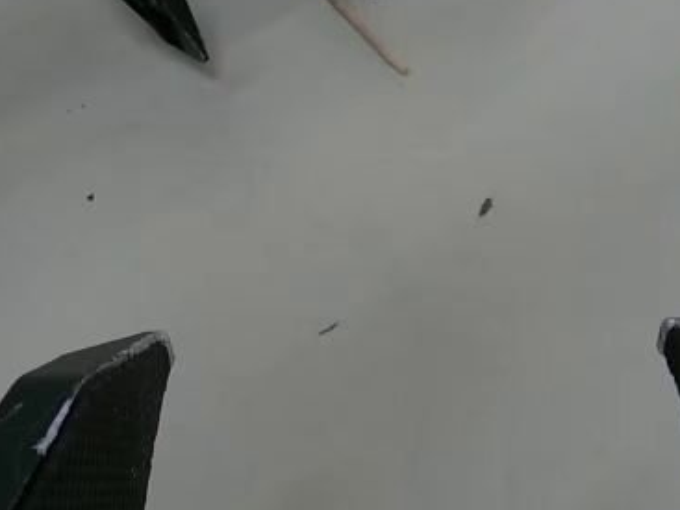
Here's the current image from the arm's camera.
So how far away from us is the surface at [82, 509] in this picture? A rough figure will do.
Approximately 0.07 m

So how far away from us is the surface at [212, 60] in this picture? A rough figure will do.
Approximately 0.26 m

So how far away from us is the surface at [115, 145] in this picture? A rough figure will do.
Approximately 0.24 m

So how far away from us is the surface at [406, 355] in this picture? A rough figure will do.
Approximately 0.18 m

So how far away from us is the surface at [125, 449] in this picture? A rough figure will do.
Approximately 0.08 m

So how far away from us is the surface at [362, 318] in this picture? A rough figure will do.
Approximately 0.19 m

